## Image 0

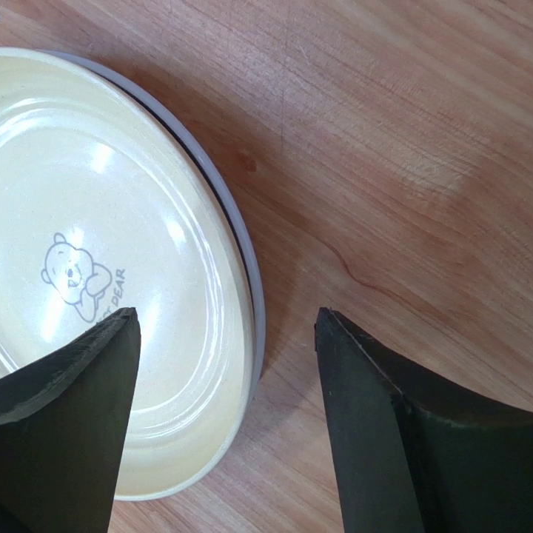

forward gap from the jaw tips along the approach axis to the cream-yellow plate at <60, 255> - 6 centimeters
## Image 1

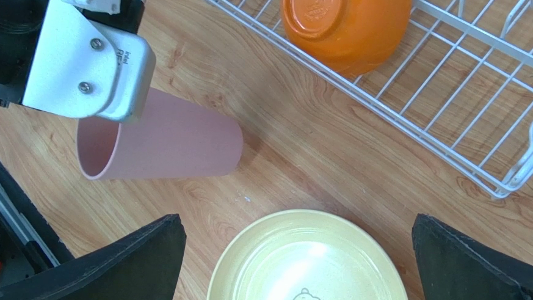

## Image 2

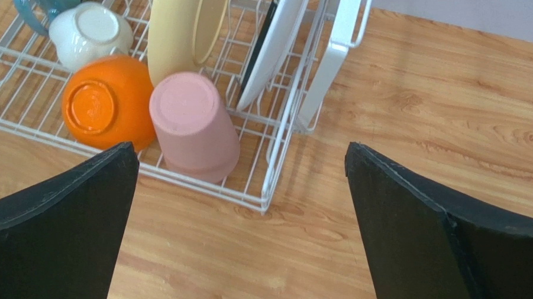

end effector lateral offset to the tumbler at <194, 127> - 4 centimeters to the left
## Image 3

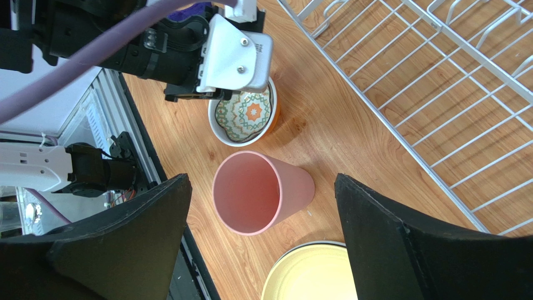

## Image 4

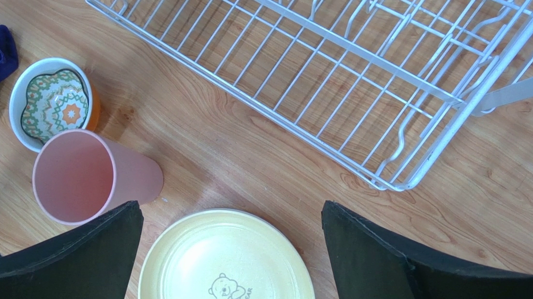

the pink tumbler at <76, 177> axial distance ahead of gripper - 12 centimeters
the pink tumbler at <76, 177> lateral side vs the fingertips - left
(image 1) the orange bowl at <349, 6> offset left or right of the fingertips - 4 centimeters to the right
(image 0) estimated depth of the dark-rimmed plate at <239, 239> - 17 centimeters
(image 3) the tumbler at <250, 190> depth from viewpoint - 34 centimeters
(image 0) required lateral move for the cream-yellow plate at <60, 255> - left
